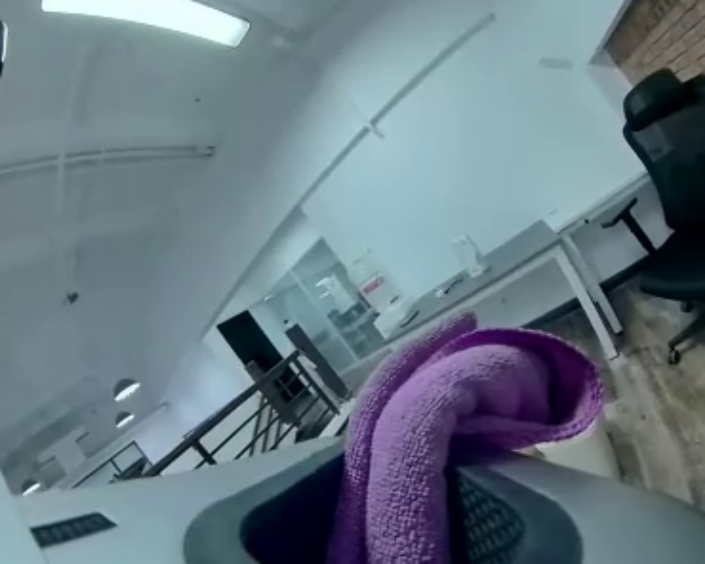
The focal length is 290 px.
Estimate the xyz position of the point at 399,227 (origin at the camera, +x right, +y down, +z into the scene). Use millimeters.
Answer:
(382, -452, 2340)

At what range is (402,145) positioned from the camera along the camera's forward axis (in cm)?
211.6

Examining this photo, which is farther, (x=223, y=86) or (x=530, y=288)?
(x=223, y=86)

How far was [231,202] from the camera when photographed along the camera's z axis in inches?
127.77

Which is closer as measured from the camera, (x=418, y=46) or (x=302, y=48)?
(x=418, y=46)

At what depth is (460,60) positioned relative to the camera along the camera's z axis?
5.561 feet

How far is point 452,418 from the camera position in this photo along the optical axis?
77 mm

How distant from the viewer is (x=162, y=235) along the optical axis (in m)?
4.073

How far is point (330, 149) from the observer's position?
243.0cm

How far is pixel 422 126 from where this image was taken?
199.5 cm

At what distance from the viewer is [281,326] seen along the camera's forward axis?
4.119 meters

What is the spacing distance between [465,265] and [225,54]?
271.4cm

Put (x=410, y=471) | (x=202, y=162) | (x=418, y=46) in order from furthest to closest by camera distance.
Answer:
1. (x=202, y=162)
2. (x=418, y=46)
3. (x=410, y=471)

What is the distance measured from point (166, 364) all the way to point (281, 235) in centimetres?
383.1

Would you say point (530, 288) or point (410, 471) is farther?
point (530, 288)

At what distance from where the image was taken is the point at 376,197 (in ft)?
7.748

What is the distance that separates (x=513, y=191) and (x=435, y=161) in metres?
0.619

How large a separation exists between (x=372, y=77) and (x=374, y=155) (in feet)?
2.095

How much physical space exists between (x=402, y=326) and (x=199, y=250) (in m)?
3.282

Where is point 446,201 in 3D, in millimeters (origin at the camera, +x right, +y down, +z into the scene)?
(706, -622, 2074)

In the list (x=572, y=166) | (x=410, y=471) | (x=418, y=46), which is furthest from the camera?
(x=418, y=46)

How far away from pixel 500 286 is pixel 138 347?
603.3cm

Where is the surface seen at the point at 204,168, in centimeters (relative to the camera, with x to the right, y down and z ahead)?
(-183.4, -140.1, 330.1)
